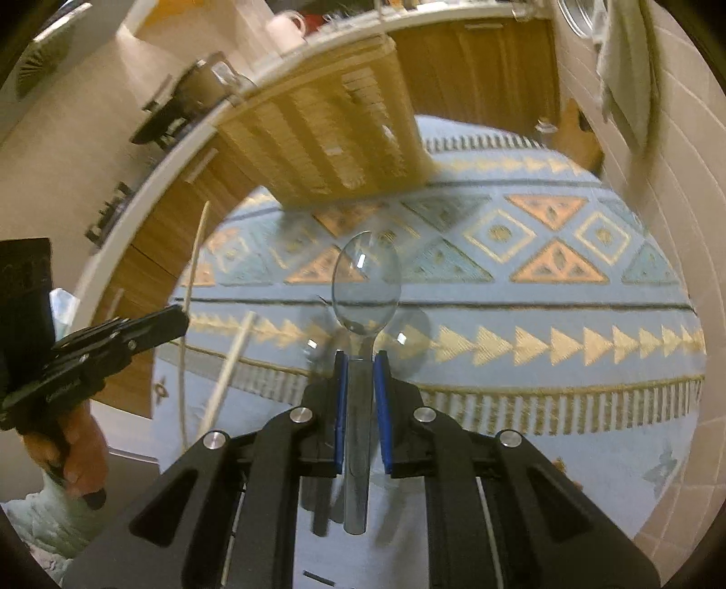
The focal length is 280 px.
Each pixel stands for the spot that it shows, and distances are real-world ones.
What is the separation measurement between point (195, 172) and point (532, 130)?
4.324ft

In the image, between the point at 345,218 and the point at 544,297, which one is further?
the point at 345,218

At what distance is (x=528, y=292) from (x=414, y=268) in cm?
9.5

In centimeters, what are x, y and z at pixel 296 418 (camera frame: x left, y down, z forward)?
(2.0, 3.7, 7.6)

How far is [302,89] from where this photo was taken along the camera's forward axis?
0.577 ft

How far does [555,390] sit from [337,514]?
0.174 meters

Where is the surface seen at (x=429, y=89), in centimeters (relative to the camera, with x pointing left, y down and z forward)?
(-28.2, -87.7, 92.9)

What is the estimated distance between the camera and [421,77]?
0.882m

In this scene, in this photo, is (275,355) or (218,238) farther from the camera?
(218,238)

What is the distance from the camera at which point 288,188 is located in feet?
0.963

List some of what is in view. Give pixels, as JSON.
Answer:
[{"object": "clear plastic spoon", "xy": [365, 285]}]

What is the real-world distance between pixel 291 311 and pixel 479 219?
19.0 centimetres

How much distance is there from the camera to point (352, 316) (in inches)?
5.25

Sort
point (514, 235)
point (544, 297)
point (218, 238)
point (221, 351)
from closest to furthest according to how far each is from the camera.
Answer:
point (544, 297) < point (514, 235) < point (221, 351) < point (218, 238)

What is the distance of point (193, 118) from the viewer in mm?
779

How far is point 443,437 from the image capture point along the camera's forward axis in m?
0.070

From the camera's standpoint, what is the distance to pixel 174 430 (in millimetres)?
244

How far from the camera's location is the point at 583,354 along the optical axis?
145 mm
